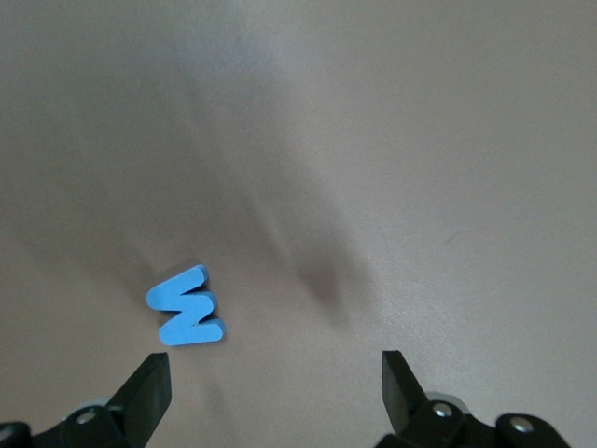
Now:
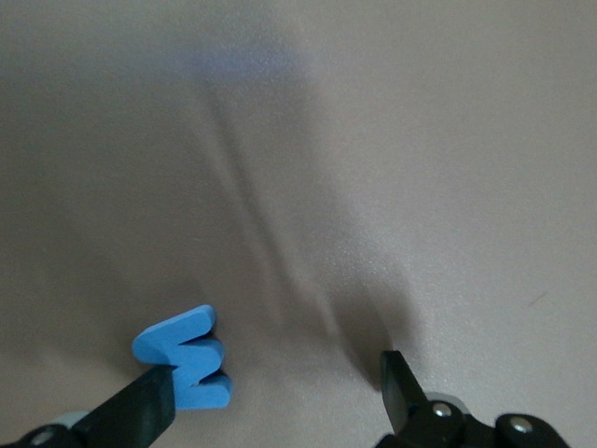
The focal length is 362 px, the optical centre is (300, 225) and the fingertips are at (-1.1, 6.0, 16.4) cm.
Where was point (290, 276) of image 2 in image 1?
[266, 237]
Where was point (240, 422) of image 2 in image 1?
[231, 351]
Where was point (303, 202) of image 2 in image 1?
[272, 173]
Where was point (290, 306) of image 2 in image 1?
[267, 260]
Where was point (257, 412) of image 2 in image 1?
[245, 342]
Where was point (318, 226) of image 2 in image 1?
[286, 192]
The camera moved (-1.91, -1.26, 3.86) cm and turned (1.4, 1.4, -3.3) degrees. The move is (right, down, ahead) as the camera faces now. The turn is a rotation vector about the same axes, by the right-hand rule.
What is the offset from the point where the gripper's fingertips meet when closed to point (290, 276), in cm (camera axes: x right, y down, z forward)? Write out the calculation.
In image 1: (266, 237)
Lens distortion: small
With the camera's turn undone = (266, 237) rotated by (-1.4, -1.4, 3.3) degrees = (256, 244)
Disparity in x = 256 − 290 = -34 px
Pixels from centre = 256 − 300 = -44 px
Depth = (focal length × move right − pixels from centre × move ahead) ÷ disparity = (362 × (-1.91) − (-44) × 3.86) ÷ (-34) = (-691.42 − (-169.84)) ÷ (-34) = -521.58 ÷ (-34) = 15.3 cm
Right of the camera = (x − centre x) × depth ÷ focal length = (290 − 300) × 15.3 ÷ 362 = -0.4 cm
Down from the camera = (y − centre y) × depth ÷ focal length = (276 − 225) × 15.3 ÷ 362 = 2.2 cm
From the fingertips = (right, down, depth) − fingertips = (-0.4, 2.2, 15.3) − (-1.1, 6.0, 16.4) = (0.7, -3.8, -1.1) cm
Between the fingers? no
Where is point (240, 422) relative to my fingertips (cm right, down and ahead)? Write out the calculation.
In image 1: (231, 351)
Lens distortion: small
With the camera's turn undone = (231, 351) rotated by (-1.4, -1.4, 3.3) degrees = (214, 357)
Disparity in y = 357 − 422 = -65 px
Pixels from centre = 357 − 225 = 132 px
Depth = (focal length × move down − pixels from centre × move ahead) ÷ disparity = (362 × (-1.26) − 132 × 3.86) ÷ (-65) = (-456.12 − 509.52) ÷ (-65) = -965.64 ÷ (-65) = 14.9 cm
Right of the camera = (x − centre x) × depth ÷ focal length = (240 − 300) × 14.9 ÷ 362 = -2.5 cm
Down from the camera = (y − centre y) × depth ÷ focal length = (422 − 225) × 14.9 ÷ 362 = 8.1 cm
From the fingertips = (right, down, depth) − fingertips = (-2.5, 8.1, 14.9) − (-1.1, 6.0, 16.4) = (-1.4, 2.1, -1.5) cm
Between the fingers? no
